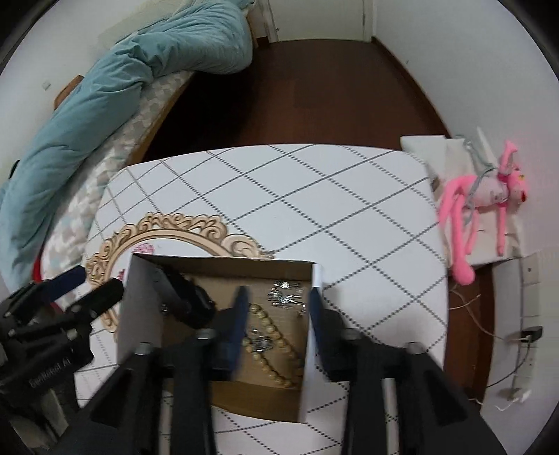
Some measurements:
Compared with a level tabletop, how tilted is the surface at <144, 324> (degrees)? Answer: About 89°
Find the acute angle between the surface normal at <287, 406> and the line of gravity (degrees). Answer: About 90°
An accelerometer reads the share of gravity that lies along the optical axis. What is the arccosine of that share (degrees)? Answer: About 24°
